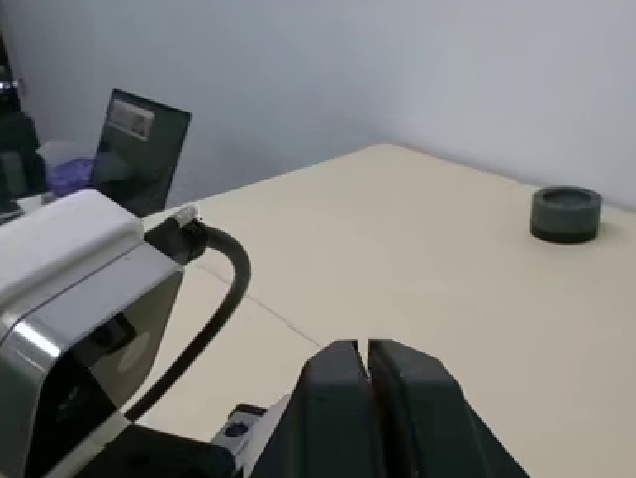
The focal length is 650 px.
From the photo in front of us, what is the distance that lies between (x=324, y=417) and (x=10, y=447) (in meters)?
0.076

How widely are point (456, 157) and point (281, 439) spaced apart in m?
0.751

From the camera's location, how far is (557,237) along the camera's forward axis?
0.573 metres

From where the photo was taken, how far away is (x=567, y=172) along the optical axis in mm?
678

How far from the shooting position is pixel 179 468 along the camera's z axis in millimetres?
148

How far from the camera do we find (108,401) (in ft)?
0.462

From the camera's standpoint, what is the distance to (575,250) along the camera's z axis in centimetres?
56.6

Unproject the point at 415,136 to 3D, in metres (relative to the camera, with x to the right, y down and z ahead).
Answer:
(0.124, -0.126, 0.825)

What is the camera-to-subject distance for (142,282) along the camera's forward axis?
12.5 cm

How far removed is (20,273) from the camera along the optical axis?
111 mm

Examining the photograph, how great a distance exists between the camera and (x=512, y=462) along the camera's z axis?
69 millimetres

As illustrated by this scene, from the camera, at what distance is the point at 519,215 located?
64.1 centimetres

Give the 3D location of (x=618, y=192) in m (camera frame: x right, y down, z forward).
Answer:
(0.300, -0.045, 0.649)

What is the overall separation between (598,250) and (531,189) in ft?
0.478

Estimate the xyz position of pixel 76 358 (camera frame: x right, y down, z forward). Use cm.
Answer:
(-4.3, 2.1, 11.3)

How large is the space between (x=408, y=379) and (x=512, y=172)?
69.6 cm
